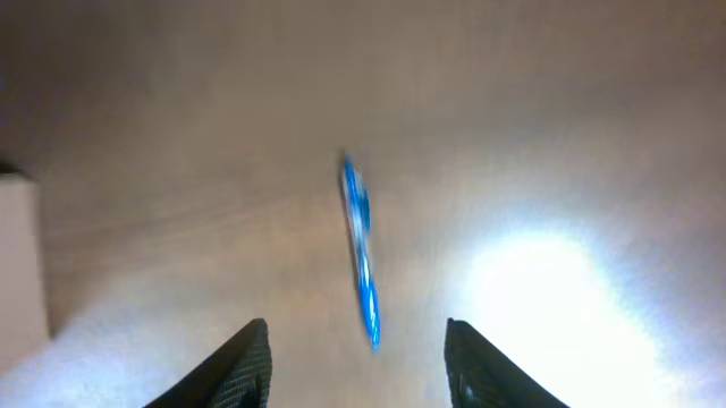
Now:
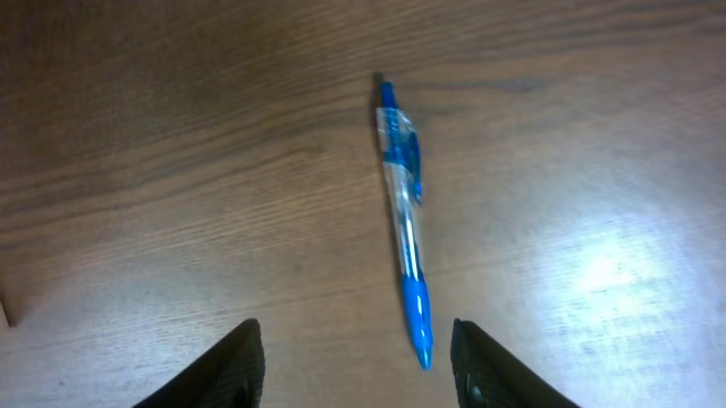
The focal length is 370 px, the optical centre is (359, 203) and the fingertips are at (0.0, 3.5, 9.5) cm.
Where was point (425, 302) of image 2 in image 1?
[375, 300]
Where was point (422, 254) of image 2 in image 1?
[372, 269]
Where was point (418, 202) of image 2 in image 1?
[369, 235]
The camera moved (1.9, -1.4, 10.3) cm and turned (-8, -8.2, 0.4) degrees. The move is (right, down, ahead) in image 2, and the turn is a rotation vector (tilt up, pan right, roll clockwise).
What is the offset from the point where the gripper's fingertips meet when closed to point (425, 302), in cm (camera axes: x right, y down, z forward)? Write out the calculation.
Match in image 1: (375, 300)
Lens distortion: small
Corrected for the turn = (375, 300) rotated by (8, 8.2, -0.4) degrees = (428, 247)
Shift in y = 247 - 302 = -55 px
Pixels from centre = 247 - 203 = 44 px
Depth = (focal length * move down - pixels from centre * move ahead) / shift = (370 * (-1.4) - 44 * 10.3) / (-55) = (-518 - 453.2) / (-55) = -971.2 / (-55) = 17.7 cm
Right of the camera = (x - centre x) * depth / focal length = (425 - 359) * 17.7 / 370 = 3.2 cm
Down from the camera = (y - centre y) * depth / focal length = (302 - 203) * 17.7 / 370 = 4.7 cm
From the fingertips = (right, down, depth) - fingertips = (3.2, 4.7, 17.7) - (0.0, 3.5, 9.5) = (3.2, 1.2, 8.2) cm
Would closing now pinch that exact spot? no
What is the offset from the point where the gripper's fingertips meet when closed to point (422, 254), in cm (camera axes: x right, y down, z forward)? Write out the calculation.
Match in image 1: (372, 269)
Lens distortion: small
Corrected for the turn = (372, 269) rotated by (8, 8.2, -0.4) degrees = (425, 217)
Shift in y = 217 - 254 = -37 px
Pixels from centre = 217 - 203 = 14 px
Depth = (focal length * move down - pixels from centre * move ahead) / shift = (370 * (-1.4) - 14 * 10.3) / (-37) = (-518 - 144.2) / (-37) = -662.2 / (-37) = 17.9 cm
Right of the camera = (x - centre x) * depth / focal length = (422 - 359) * 17.9 / 370 = 3.0 cm
Down from the camera = (y - centre y) * depth / focal length = (254 - 203) * 17.9 / 370 = 2.5 cm
From the fingertips = (right, down, depth) - fingertips = (3.0, 2.5, 17.9) - (0.0, 3.5, 9.5) = (3.0, -1.0, 8.4) cm
Would closing now pinch that exact spot? no
